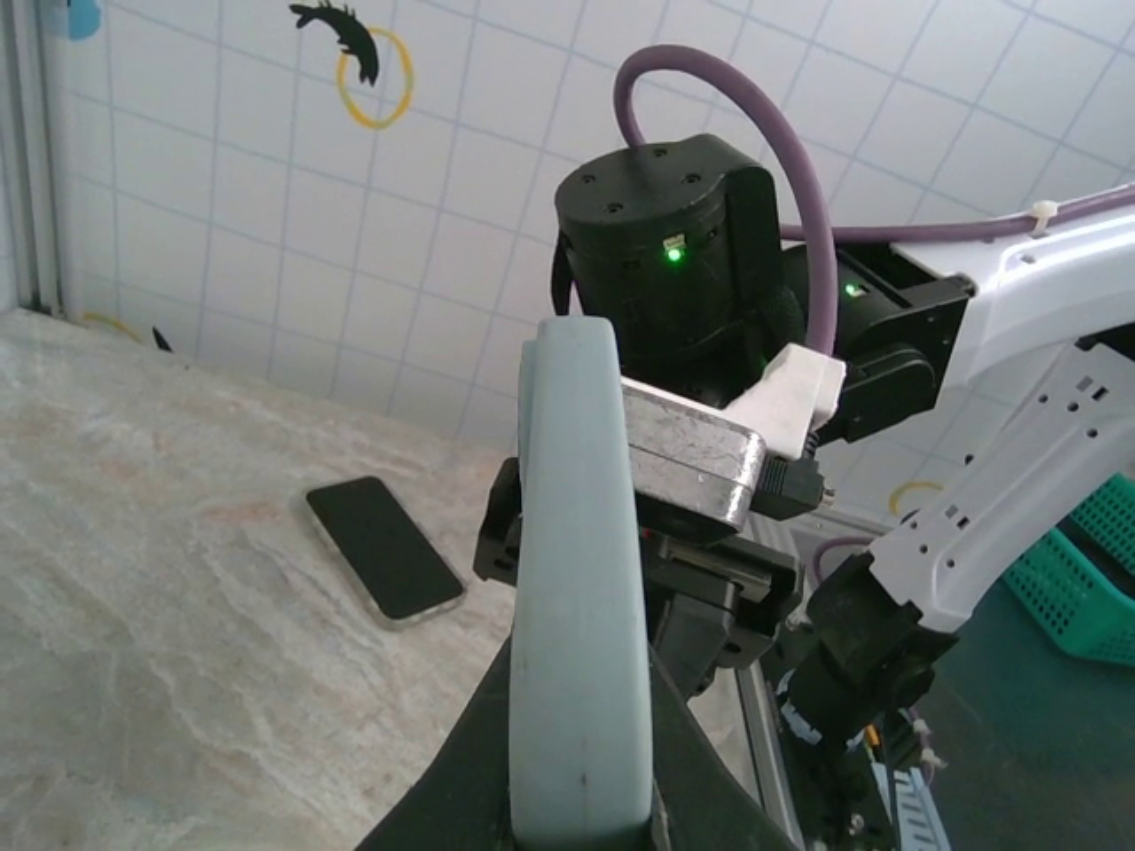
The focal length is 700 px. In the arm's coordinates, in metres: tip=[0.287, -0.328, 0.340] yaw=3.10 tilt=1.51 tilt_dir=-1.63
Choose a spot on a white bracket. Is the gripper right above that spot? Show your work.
White bracket: at (802, 380)
Spot straight below the gripper: (575, 668)
Gap right in the picture ≈ 0.053 m
Gap up in the picture ≈ 0.087 m
Picture right, in the arm's axes = (cos(yaw), sin(yaw)) = (cos(3.10), sin(3.10)) = (-0.999, 0.042)
Picture up, in the arm's axes = (-sin(yaw), cos(yaw)) = (-0.042, -0.999)
Move = gap right × picture right + gap up × picture up = 0.053 × (-0.999, 0.042) + 0.087 × (-0.042, -0.999) = (-0.057, -0.085) m
New position = tip + move = (0.287, -0.328) + (-0.057, -0.085) = (0.230, -0.413) m
Distance to move = √((-0.057)² + (-0.085)²) = 0.102 m
Lined up (within 0.02 m)? 0.102 ≥ 0.02, so no
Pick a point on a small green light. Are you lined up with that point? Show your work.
Small green light: at (673, 254)
Spot straight below the gripper: (575, 668)
Gap right in the picture ≈ 0.027 m
Gap up in the picture ≈ 0.151 m
Picture right, in the arm's axes = (cos(yaw), sin(yaw)) = (cos(3.10), sin(3.10)) = (-0.999, 0.042)
Picture up, in the arm's axes = (-sin(yaw), cos(yaw)) = (-0.042, -0.999)
Move = gap right × picture right + gap up × picture up = 0.027 × (-0.999, 0.042) + 0.151 × (-0.042, -0.999) = (-0.033, -0.150) m
New position = tip + move = (0.287, -0.328) + (-0.033, -0.150) = (0.254, -0.478) m
Distance to move = √((-0.033)² + (-0.150)²) = 0.154 m
Lined up (within 0.02 m)? 0.154 ≥ 0.02, so no
